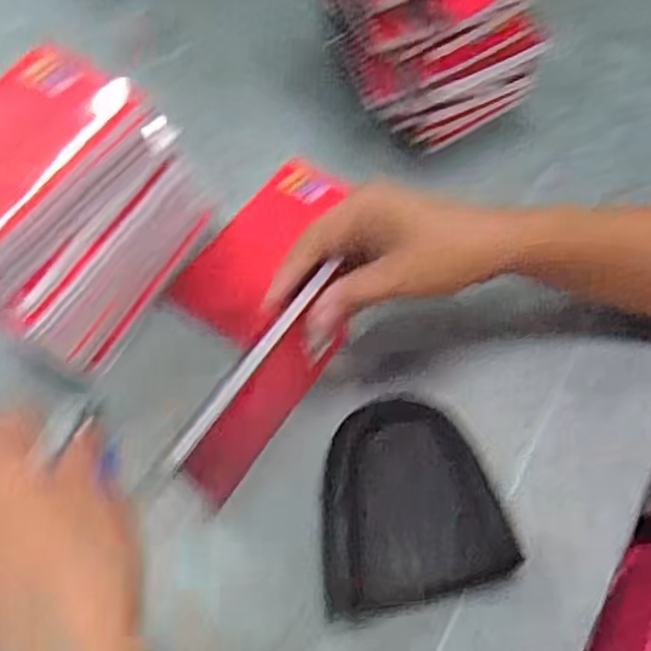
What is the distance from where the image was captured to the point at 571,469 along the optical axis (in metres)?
0.411

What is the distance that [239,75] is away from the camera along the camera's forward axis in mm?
652

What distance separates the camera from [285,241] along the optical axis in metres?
0.493

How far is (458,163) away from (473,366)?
17.1cm

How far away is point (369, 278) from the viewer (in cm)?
38.4

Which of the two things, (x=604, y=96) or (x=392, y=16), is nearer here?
(x=392, y=16)

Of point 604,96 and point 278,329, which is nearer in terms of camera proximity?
point 278,329

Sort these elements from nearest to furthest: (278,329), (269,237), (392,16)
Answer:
1. (278,329)
2. (392,16)
3. (269,237)

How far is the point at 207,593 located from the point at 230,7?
0.471m

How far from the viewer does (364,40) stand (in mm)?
441

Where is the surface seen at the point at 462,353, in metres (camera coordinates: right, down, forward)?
(0.082, 0.017, 0.447)

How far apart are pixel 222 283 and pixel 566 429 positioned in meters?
0.227

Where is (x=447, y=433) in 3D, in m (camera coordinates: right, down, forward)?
(0.068, 0.060, 0.416)

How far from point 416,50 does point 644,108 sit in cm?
19.0

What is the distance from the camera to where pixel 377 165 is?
1.795 ft

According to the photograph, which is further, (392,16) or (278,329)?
(392,16)

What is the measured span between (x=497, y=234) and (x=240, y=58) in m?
0.351

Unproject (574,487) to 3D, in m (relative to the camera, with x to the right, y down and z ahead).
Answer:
(0.138, 0.090, 0.407)

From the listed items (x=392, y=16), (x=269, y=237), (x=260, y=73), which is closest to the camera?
(x=392, y=16)

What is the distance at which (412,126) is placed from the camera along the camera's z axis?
1.639 feet

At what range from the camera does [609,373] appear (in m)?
0.432

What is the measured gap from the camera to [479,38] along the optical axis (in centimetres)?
46.1

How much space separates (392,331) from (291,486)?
111mm
